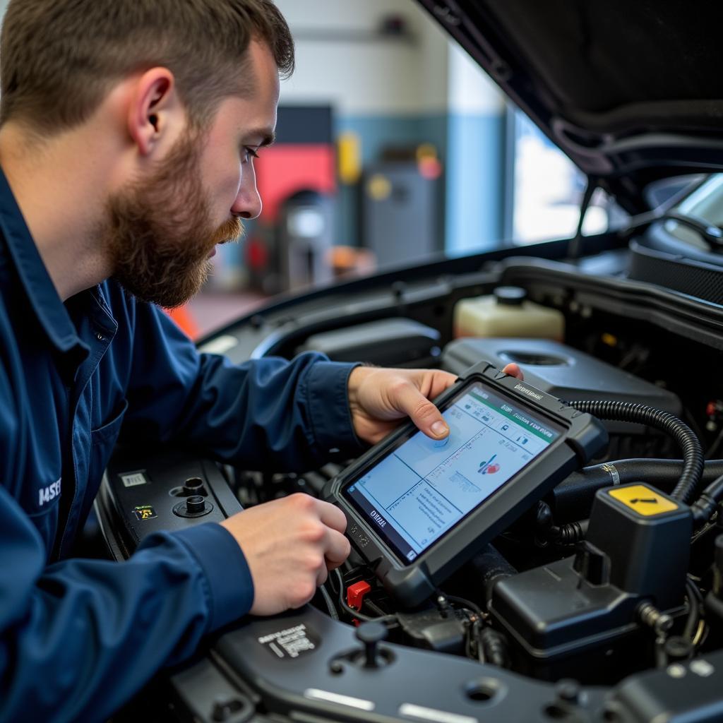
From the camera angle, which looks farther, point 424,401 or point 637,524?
point 424,401

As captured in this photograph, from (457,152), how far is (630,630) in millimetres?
5573

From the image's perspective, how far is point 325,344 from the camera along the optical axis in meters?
1.44

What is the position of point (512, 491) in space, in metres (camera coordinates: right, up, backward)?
(0.15, -0.13, -0.79)

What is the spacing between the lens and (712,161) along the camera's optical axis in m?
1.34

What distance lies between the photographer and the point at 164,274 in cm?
92

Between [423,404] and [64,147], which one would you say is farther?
[423,404]

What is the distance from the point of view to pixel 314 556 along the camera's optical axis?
76 centimetres

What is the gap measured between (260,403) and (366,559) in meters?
0.37

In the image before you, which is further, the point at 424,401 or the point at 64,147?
the point at 424,401

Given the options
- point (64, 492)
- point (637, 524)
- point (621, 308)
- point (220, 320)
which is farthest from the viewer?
point (220, 320)

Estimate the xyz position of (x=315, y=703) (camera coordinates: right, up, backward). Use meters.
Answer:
(-0.04, -0.27, -0.61)

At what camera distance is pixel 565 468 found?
0.78 m

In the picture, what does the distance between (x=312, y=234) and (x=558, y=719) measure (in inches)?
208

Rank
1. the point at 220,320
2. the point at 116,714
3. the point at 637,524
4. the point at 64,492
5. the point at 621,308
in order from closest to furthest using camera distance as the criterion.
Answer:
the point at 637,524
the point at 116,714
the point at 64,492
the point at 621,308
the point at 220,320

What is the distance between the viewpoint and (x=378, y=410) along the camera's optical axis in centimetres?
107

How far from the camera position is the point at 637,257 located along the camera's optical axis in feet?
4.33

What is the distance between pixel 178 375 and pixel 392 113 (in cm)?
574

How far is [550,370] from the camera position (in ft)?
3.70

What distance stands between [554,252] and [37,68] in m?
1.32

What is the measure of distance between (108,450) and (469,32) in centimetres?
100

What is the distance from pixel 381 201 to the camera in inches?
241

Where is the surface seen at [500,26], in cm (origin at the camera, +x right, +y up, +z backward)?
(25, 61, -143)
